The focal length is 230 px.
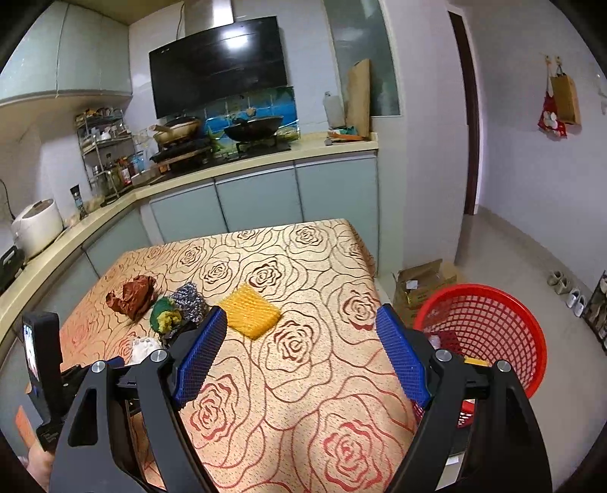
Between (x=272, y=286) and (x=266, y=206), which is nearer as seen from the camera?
(x=272, y=286)

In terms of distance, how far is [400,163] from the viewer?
79.8 cm

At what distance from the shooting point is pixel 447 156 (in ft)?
2.402

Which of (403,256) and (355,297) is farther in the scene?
(403,256)

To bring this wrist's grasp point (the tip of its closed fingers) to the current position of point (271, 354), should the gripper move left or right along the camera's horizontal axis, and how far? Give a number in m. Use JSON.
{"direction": "left", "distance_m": 0.036}

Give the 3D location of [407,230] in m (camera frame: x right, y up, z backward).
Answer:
(0.434, 0.079, -0.887)

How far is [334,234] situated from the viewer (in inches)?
18.52

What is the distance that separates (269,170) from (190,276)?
68.5 centimetres

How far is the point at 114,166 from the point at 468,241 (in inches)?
98.03

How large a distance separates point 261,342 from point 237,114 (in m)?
1.462

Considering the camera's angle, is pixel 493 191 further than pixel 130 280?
Yes

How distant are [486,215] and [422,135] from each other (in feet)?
5.669

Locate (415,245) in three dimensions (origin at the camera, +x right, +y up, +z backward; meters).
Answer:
(0.493, 0.018, -0.929)

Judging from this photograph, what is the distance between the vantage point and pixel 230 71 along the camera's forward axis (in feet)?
3.421

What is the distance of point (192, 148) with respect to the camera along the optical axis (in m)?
0.997

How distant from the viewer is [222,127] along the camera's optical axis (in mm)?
1315

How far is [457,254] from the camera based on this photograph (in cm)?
139.1

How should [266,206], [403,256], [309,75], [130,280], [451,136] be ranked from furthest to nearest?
[309,75] → [266,206] → [403,256] → [451,136] → [130,280]

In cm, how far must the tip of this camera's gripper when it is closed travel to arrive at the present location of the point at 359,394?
13.1

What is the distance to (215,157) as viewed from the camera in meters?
1.173

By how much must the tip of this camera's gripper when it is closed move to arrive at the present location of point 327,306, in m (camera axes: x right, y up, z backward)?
(0.034, -0.039, -0.173)

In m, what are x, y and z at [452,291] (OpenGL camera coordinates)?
(0.221, -0.062, -0.286)

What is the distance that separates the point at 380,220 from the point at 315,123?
78.5 cm

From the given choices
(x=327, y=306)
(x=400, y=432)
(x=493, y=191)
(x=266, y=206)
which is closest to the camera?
(x=400, y=432)

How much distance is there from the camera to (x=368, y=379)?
201 mm

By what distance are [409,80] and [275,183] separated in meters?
0.705

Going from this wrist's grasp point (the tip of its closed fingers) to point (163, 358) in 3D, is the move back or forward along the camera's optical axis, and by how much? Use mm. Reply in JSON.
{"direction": "back", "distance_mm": 62}
